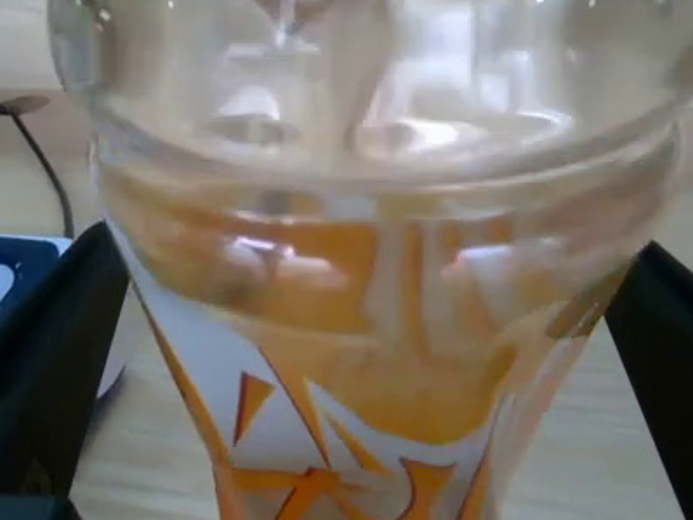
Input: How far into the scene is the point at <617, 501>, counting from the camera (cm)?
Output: Close to 18.6 centimeters.
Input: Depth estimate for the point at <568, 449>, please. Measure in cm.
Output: I'd estimate 20.0 centimeters.
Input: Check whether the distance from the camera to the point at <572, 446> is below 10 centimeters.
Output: No
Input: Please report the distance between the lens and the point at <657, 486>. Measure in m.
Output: I'd say 0.190 meters.
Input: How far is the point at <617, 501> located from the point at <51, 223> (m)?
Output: About 0.307 meters, straight-line.
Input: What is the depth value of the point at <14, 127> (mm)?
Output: Close to 426 millimeters.
